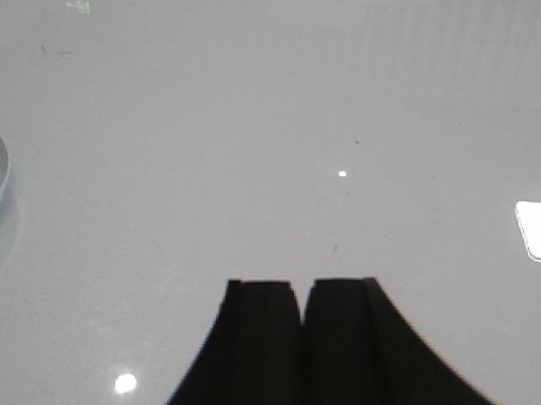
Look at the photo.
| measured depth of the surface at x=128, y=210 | 36.8 cm |
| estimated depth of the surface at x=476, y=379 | 28.6 cm |
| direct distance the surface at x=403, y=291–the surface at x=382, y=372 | 25.0 cm |
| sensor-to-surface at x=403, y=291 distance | 32.6 cm |
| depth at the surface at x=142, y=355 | 28.8 cm |
